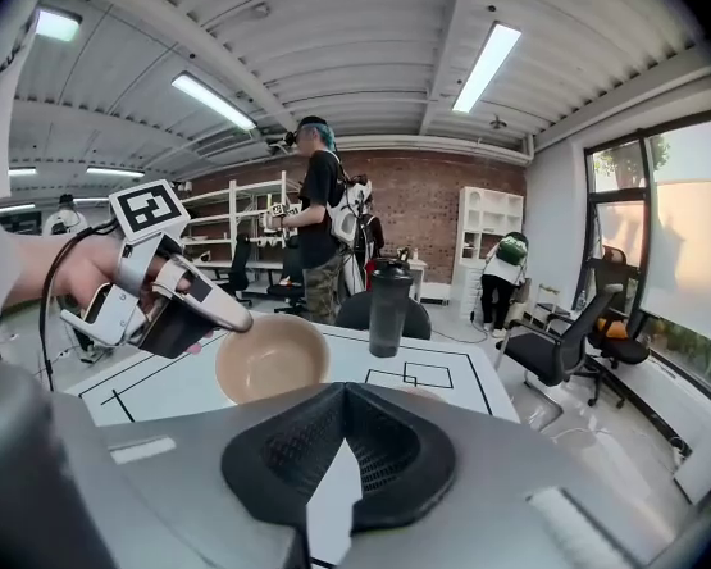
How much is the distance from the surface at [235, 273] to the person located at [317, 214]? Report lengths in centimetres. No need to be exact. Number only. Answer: 213
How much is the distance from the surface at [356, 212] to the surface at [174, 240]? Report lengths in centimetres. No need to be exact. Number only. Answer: 98
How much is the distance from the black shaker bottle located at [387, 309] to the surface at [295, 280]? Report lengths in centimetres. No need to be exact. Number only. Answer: 226
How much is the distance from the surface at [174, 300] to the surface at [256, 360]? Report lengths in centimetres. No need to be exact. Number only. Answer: 11
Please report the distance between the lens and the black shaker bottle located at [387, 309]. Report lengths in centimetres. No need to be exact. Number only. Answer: 39
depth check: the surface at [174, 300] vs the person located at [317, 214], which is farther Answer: person located at [317, 214]
